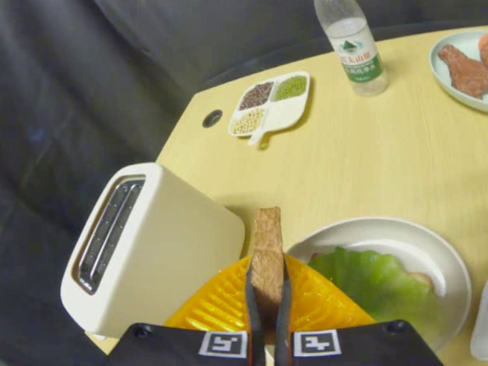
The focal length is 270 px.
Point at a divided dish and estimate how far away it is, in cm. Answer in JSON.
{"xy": [270, 104], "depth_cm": 48.4}
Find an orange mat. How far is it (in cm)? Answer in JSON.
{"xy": [223, 305], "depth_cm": 8.8}
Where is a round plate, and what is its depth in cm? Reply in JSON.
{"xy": [437, 251], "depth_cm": 19.8}
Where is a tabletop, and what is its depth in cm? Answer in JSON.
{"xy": [437, 161], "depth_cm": 27.4}
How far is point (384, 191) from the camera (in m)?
0.286
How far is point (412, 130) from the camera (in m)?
0.322
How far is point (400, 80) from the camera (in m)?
0.391
